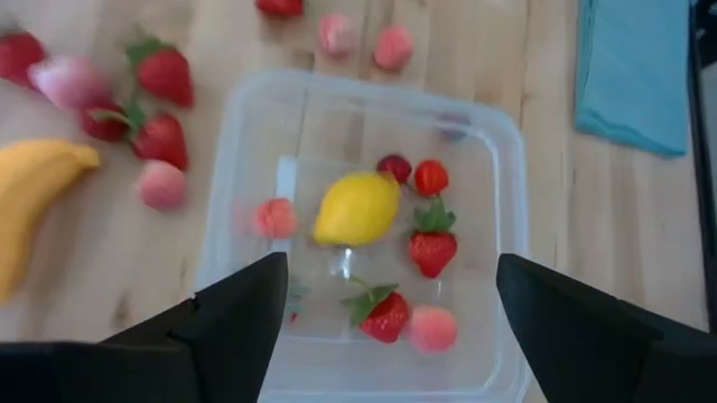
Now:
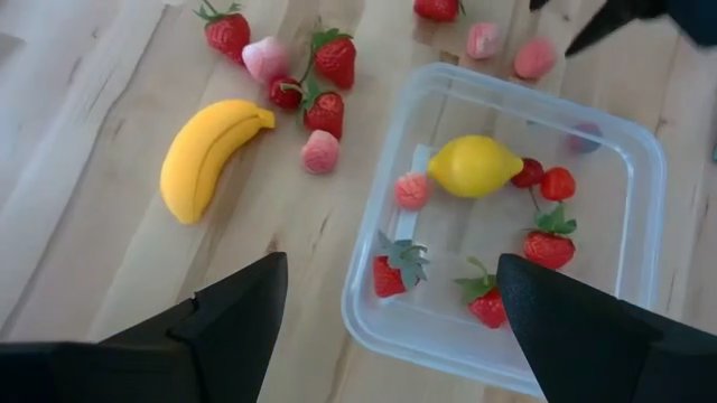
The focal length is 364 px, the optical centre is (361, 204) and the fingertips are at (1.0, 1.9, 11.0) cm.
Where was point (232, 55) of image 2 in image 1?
[24, 83]
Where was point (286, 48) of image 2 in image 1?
[99, 67]
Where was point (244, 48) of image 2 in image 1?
[36, 74]
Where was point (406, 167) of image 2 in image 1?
[270, 188]
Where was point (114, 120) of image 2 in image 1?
out of view
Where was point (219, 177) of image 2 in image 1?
[34, 235]
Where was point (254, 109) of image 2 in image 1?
[64, 147]
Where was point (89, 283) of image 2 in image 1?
out of view
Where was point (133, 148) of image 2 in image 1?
out of view
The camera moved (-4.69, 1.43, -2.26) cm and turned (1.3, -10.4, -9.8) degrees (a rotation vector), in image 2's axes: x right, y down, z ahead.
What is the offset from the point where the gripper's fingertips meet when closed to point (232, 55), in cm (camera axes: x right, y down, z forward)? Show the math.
Same point in image 1: (24, 83)
Lens distortion: small
With the camera's turn undone = (24, 83) rotated by (-1.3, 10.4, 9.8) degrees = (152, 64)
Parallax in x = 152 − 232 = -80 px
Pixels from centre = 152 − 361 = -209 px
Depth = (focal length × move right − pixels from centre × move ahead) / parallax = (364 × (-4.69) − (-209) × (-2.26)) / (-80) = (-1707.16 − 472.34) / (-80) = -2179.5 / (-80) = 27.2 cm
Right of the camera ≈ -9.7 cm
Down from the camera ≈ -11.3 cm
Offset = (right, down, depth) − fingertips = (-9.7, -11.3, 27.2) − (1.0, 1.9, 11.0) = (-10.7, -13.2, 16.2) cm
Between the fingers? no
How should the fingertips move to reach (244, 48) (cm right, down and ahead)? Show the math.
Same point in image 1: (36, 74)
Lens distortion: small
With the camera's turn undone = (36, 74) rotated by (-1.3, 10.4, 9.8) degrees = (162, 57)
Parallax in x = 162 − 244 = -82 px
Pixels from centre = 162 − 361 = -199 px
Depth = (focal length × move right − pixels from centre × move ahead) / parallax = (364 × (-4.69) − (-199) × (-2.26)) / (-82) = (-1707.16 − 449.74) / (-82) = -2156.9 / (-82) = 26.3 cm
Right of the camera = (x − centre x) × depth / focal length = (244 − 361) × 26.3 / 364 = -8.5 cm
Down from the camera = (y − centre y) × depth / focal length = (48 − 204) × 26.3 / 364 = -11.3 cm
Offset = (right, down, depth) − fingertips = (-8.5, -11.3, 26.3) − (1.0, 1.9, 11.0) = (-9.5, -13.2, 15.3) cm
Between the fingers? no
